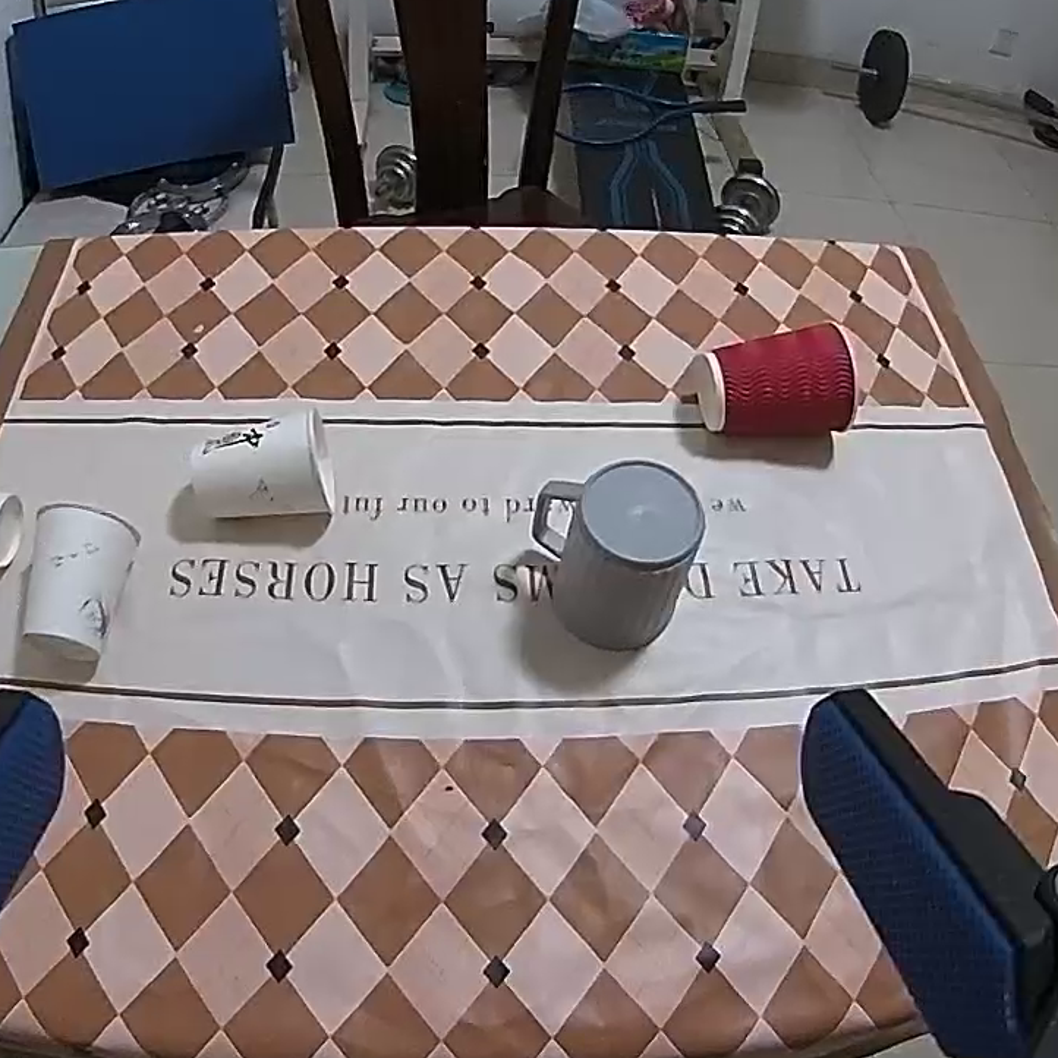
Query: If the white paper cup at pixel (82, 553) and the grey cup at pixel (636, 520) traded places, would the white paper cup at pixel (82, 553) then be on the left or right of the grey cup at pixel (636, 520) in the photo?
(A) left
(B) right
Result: B
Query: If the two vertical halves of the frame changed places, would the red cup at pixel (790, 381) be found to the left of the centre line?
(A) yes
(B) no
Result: A
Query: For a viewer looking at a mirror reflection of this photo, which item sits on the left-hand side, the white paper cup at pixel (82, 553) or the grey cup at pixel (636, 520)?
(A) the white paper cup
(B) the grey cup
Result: B
